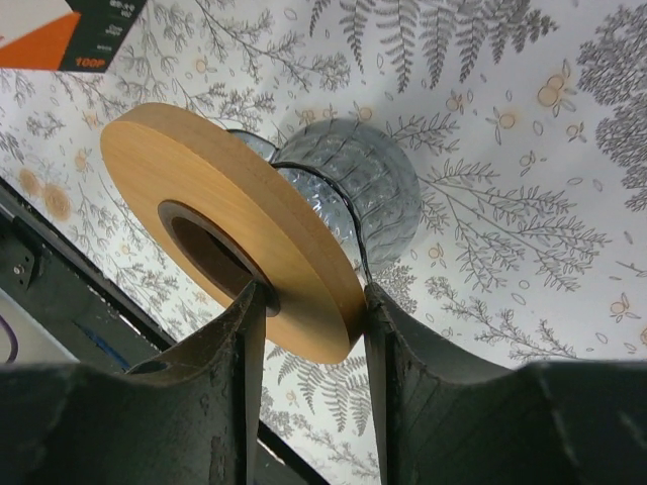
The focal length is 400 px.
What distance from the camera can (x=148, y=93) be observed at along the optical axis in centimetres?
32.6

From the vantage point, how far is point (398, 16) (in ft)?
0.787

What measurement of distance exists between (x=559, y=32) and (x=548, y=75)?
0.021 meters

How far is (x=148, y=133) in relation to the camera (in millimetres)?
110

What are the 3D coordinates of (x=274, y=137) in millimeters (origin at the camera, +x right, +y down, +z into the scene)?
(-36, -80, 297)

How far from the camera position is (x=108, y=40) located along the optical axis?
0.307 metres

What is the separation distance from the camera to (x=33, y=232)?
1.461ft

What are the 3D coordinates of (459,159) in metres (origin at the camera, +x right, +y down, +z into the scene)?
(0.089, -0.055, 0.254)

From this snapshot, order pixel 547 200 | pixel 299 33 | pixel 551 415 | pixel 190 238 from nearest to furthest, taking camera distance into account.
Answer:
pixel 551 415 → pixel 190 238 → pixel 547 200 → pixel 299 33

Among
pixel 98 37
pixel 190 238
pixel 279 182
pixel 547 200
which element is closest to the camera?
pixel 279 182

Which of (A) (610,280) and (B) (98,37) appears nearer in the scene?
(A) (610,280)

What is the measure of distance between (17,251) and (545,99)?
0.538m

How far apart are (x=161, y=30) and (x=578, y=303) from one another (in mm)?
358

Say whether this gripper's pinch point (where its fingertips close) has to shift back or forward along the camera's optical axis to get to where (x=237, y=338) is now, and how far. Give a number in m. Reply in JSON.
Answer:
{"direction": "back", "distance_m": 0.057}

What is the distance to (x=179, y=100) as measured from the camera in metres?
0.317

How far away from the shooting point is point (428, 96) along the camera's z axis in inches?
9.78

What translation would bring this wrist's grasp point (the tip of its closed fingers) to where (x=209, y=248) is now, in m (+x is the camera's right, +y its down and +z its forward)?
(-0.046, -0.016, 0.019)

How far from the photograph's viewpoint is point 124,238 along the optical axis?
393mm

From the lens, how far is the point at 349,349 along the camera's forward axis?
0.431 feet

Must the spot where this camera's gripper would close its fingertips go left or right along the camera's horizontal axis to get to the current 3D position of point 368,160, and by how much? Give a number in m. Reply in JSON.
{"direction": "right", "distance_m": 0.030}

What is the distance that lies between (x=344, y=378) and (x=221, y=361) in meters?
0.287

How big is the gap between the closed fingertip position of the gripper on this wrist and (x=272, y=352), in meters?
0.240

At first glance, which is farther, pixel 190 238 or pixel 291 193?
pixel 190 238

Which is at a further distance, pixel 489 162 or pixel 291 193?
pixel 489 162

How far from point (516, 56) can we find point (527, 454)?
24.4 centimetres

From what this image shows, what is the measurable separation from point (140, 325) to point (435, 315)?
0.317 metres

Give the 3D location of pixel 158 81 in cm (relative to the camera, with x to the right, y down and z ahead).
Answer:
(-13.3, -13.2, 31.9)
